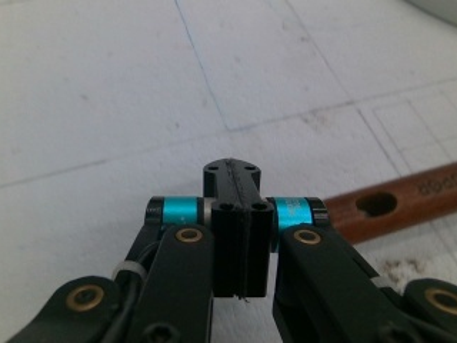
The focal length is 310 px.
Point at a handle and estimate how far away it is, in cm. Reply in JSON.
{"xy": [420, 193], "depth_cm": 11.5}
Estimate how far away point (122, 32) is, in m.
0.176
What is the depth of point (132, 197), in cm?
12.9
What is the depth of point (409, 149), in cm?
13.9
